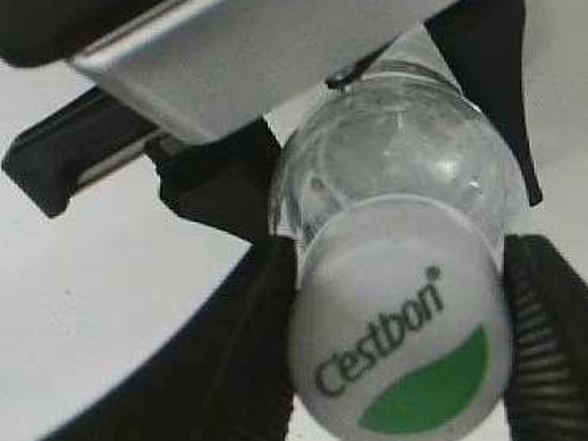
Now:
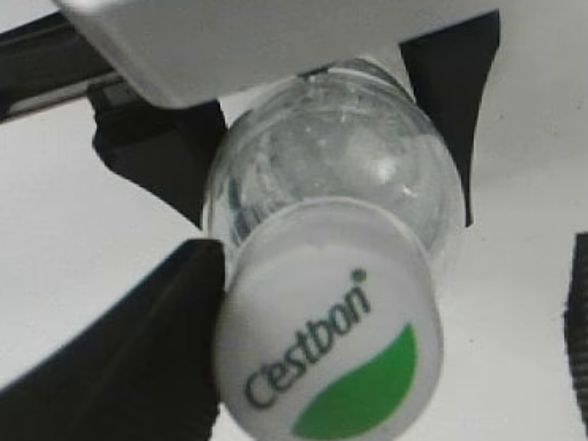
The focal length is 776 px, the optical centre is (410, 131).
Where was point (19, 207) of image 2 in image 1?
[105, 270]
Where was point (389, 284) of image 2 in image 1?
[443, 281]
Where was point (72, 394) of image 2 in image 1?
on the gripper
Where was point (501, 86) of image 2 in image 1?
[538, 68]
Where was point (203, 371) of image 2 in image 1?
on the gripper
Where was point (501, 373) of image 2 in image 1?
out of view
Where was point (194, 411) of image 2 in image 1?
on the gripper
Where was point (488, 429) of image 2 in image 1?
out of view
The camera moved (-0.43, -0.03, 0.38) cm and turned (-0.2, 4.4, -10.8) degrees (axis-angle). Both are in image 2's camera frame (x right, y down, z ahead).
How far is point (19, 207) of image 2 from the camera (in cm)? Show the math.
Same point in image 1: (105, 270)
Lens distortion: small
Corrected for the turn = (105, 270) rotated by (0.2, -4.4, 10.8) degrees = (13, 205)
Disparity in x = 13 - 19 = -6 px, too small to triangulate
Estimated depth ≈ 27.4 cm
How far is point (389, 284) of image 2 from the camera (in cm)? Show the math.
Same point in image 1: (443, 281)
Lens distortion: small
Corrected for the turn = (443, 281) rotated by (0.2, -4.4, 10.8) degrees = (355, 276)
Disparity in x = 355 - 389 = -34 px
Pixels from centre = 355 - 410 = -55 px
Depth = (focal length × move right - pixels from centre × move ahead) / disparity = (776 × (-0.43) - (-55) × 0.38) / (-34) = (-333.68 - (-20.9)) / (-34) = -312.78 / (-34) = 9.2 cm
